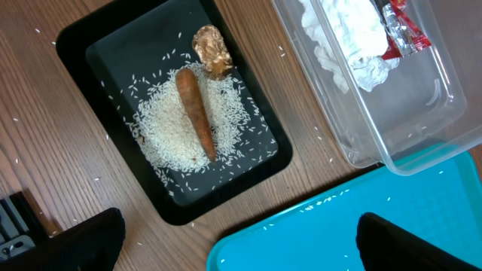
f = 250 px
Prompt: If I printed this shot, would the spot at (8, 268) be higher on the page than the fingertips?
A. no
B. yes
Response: A. no

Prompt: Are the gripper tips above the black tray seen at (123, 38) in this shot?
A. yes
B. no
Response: B. no

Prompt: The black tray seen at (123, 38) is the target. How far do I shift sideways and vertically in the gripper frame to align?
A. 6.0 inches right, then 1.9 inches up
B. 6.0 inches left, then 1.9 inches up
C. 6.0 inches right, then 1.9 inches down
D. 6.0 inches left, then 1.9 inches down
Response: B. 6.0 inches left, then 1.9 inches up

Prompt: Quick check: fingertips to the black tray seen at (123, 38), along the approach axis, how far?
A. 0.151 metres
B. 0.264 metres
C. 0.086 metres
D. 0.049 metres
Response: B. 0.264 metres

